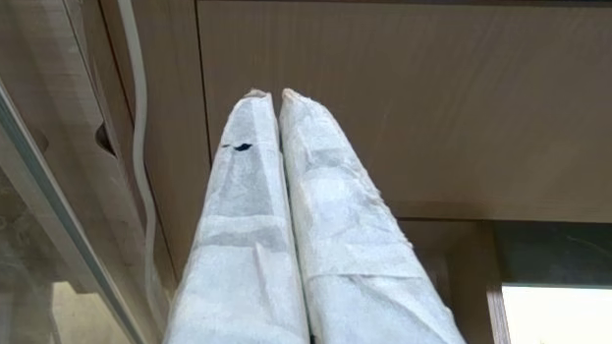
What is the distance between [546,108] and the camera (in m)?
0.48

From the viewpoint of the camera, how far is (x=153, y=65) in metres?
0.41

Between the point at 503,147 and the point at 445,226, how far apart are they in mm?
199

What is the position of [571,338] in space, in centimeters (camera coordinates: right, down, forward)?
(31.2, 19.8, 82.0)

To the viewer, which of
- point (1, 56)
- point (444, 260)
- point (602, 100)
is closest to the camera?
point (1, 56)

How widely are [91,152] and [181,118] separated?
0.08 metres

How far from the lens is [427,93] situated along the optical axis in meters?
0.46

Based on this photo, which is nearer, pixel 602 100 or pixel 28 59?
pixel 28 59

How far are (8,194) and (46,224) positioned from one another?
0.210 ft

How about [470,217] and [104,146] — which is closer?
[104,146]

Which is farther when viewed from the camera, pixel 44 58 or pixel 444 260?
pixel 444 260

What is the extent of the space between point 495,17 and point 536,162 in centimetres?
20.1

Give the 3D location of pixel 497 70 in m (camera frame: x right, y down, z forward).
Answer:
(0.123, -0.067, 0.434)

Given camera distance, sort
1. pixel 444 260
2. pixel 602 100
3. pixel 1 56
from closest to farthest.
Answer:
pixel 1 56
pixel 602 100
pixel 444 260

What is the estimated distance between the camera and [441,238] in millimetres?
742

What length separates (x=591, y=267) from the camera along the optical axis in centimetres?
87.5

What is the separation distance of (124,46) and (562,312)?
67.2 cm

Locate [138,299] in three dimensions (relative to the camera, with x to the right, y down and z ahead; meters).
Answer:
(-0.180, 0.136, 0.670)

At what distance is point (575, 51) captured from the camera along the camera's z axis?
421mm

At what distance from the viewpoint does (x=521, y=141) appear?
0.52 metres

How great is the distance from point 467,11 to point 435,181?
0.732ft

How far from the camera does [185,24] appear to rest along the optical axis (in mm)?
380

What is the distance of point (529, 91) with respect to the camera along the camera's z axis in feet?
1.51
